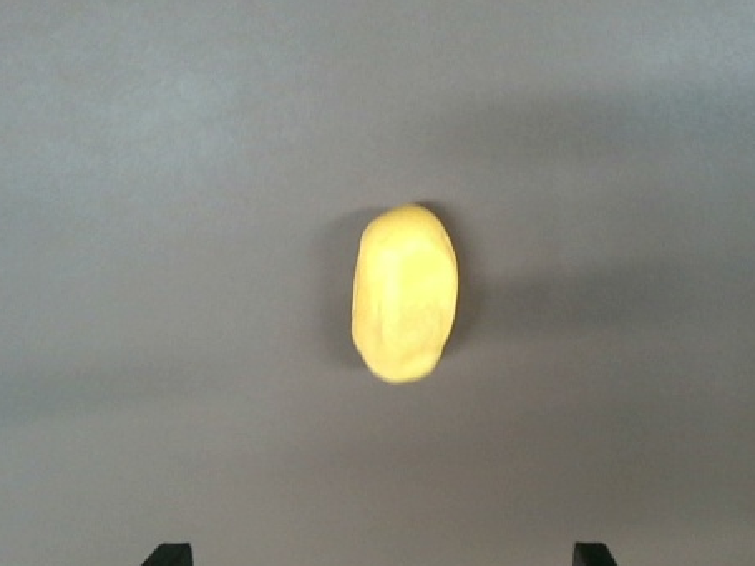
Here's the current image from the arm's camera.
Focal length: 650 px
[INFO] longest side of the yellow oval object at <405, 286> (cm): 8.8
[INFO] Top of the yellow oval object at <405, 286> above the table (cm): 4.9
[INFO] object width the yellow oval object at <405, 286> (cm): 5.0
